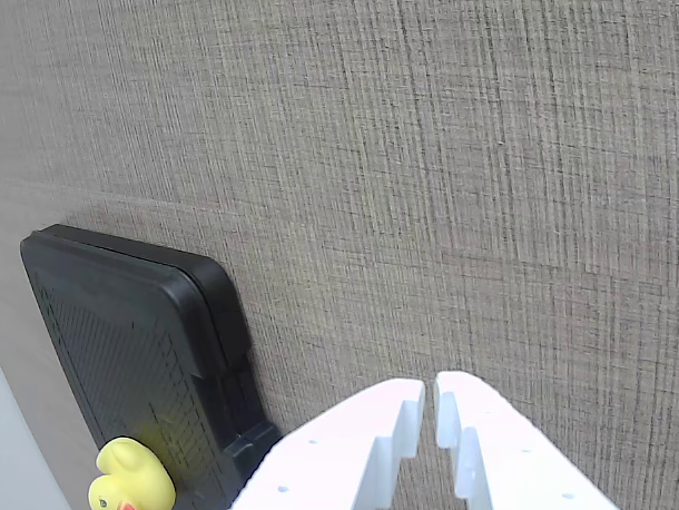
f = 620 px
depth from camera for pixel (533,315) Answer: 11.6 cm
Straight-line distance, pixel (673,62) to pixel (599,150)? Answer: 2.1 cm
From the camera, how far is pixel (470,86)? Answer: 10.3 cm
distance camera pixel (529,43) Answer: 9.3 cm
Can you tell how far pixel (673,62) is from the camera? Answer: 7.8 cm
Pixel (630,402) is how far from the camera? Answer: 10.9 cm
